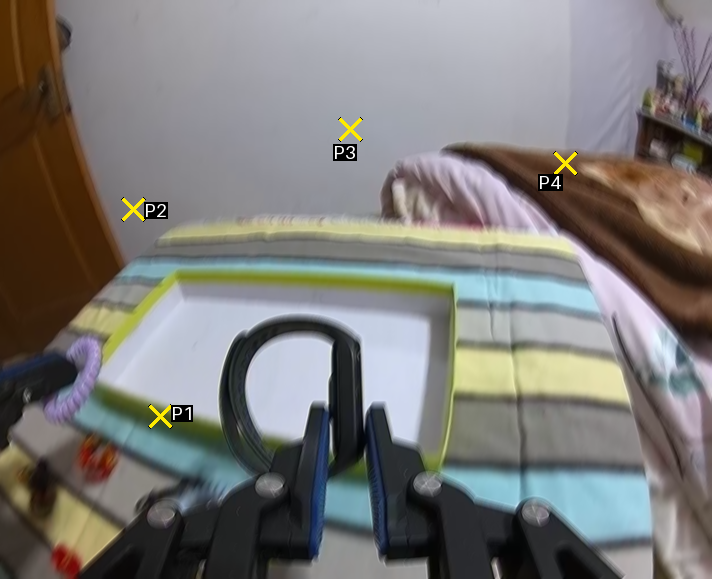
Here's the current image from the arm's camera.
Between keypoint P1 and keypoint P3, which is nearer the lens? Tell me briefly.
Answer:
Keypoint P1, I think.
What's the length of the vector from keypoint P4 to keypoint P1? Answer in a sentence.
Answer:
It's about 80.6 cm.
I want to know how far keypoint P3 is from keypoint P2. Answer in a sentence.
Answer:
I'd say 89.9 cm.
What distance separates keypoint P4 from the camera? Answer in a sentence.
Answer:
I'd say 62.5 cm.
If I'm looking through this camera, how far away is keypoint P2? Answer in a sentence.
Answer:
It's roughly 117.7 cm from the lens.
